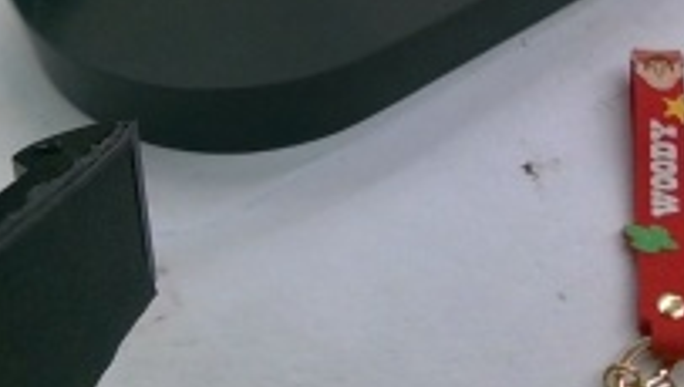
Distance to the spot at pixel x=220, y=126 exceeds distance to the spot at pixel x=122, y=196 by how much? about 0.135 m
the camera and the spot at pixel x=311, y=318 more than 0.1 m apart? yes
Depth to the spot at pixel x=665, y=112, please. about 0.225 m
Tell me how far into the scene the spot at pixel x=446, y=149 sits, measured from the camera. about 0.236 m
What depth would a depth sensor at the camera report for the spot at pixel x=520, y=254? about 0.213 m
Next, the distance between the spot at pixel x=520, y=254 and the spot at pixel x=311, y=318. about 0.063 m
